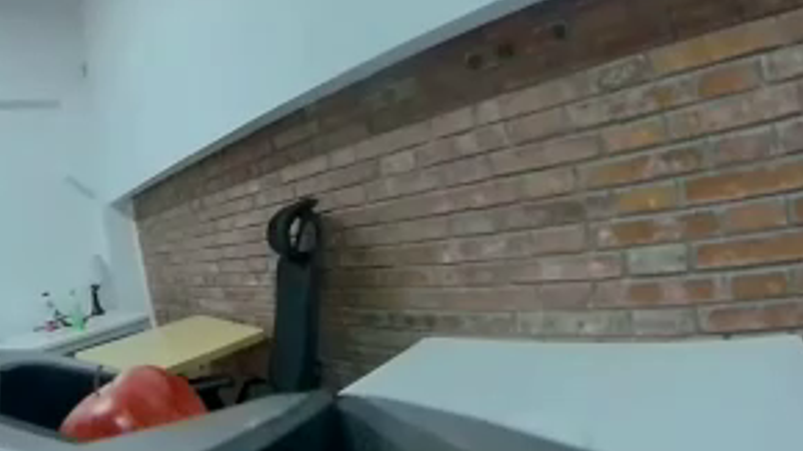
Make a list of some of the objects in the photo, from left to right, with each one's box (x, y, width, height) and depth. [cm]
red object: [61, 365, 144, 78]; 17.6 cm
yellow wooden table: [75, 315, 191, 59]; 134.0 cm
black office chair: [194, 196, 127, 213]; 111.0 cm

